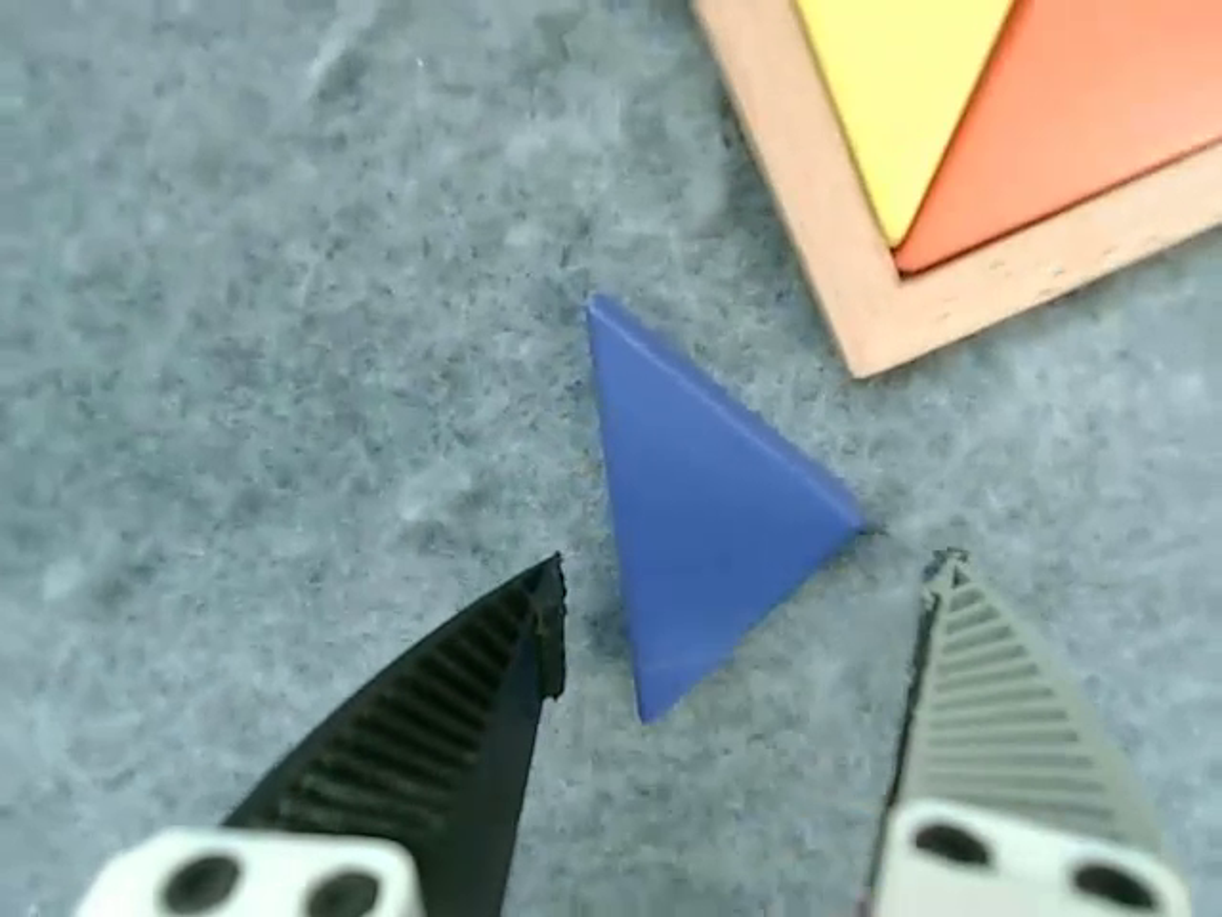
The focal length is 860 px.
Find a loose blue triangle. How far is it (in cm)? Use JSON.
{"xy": [699, 478], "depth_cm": 11.5}
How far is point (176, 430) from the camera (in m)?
0.125
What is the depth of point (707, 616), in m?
0.121
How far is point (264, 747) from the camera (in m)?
0.145
